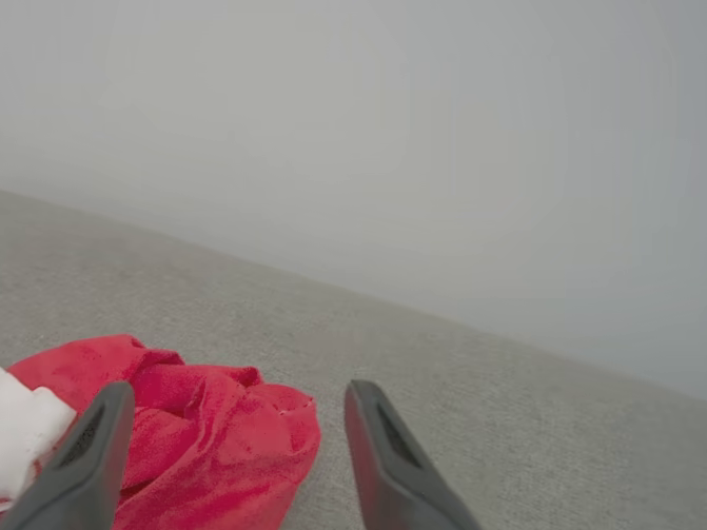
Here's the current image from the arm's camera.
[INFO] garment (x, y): x=187, y=517
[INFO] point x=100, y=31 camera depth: 0.529 metres
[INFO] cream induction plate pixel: Cream induction plate not found
